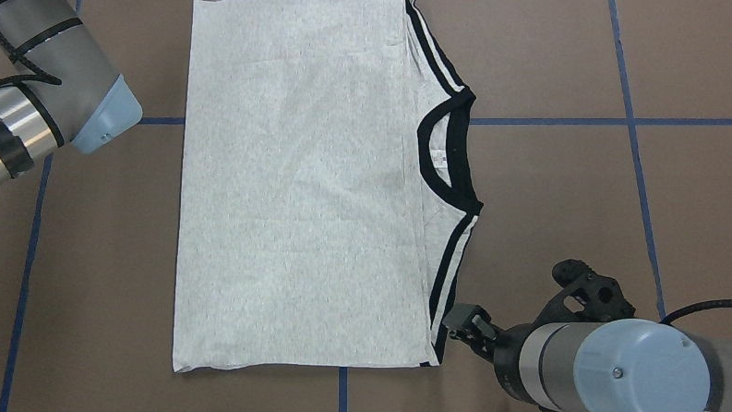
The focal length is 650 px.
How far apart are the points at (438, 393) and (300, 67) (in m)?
0.481
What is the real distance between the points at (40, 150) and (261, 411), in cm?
38.5
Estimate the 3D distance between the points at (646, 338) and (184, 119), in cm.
66.5
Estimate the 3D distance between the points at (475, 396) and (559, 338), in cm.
28.3
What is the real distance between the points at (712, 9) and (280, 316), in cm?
78.4
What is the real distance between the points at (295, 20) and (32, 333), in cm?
54.2
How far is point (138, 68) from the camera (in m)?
0.926
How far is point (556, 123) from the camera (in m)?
0.899
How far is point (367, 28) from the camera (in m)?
0.936
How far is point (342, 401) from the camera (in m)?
0.766
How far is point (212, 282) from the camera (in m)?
0.815
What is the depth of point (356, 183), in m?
0.856
